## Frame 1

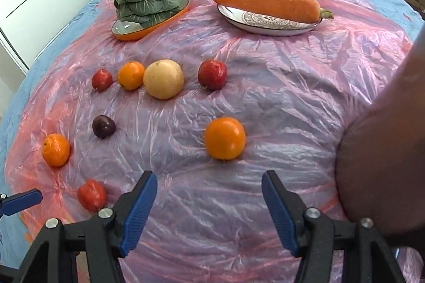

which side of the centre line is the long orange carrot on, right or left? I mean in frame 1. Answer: right
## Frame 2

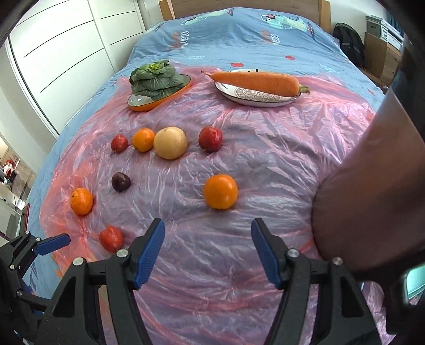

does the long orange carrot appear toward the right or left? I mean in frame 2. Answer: right
